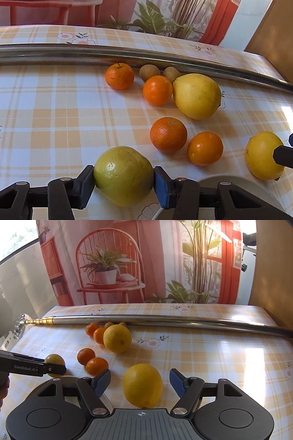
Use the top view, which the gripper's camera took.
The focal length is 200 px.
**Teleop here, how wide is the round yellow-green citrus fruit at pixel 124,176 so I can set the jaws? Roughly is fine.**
~4 cm.

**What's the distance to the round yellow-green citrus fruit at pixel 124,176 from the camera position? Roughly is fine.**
~13 cm.

